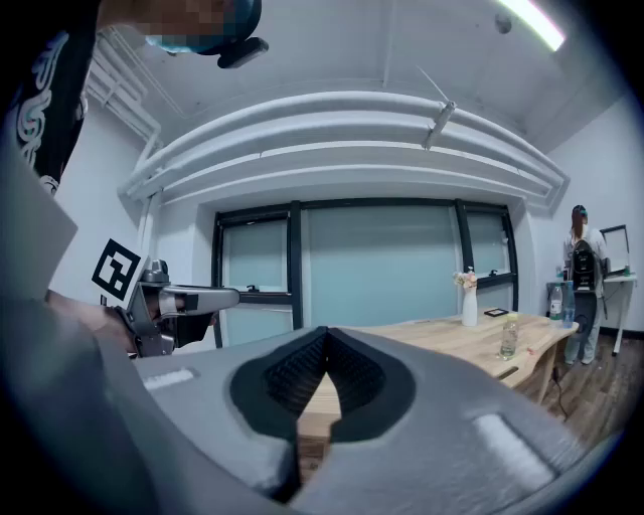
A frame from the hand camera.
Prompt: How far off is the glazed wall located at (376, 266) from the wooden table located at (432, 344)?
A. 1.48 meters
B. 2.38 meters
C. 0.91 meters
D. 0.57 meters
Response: C

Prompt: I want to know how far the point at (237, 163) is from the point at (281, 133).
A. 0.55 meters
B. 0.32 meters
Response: A

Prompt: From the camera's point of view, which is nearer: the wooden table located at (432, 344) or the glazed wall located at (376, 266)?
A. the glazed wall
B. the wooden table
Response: B

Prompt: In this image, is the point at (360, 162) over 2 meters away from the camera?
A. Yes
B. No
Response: B

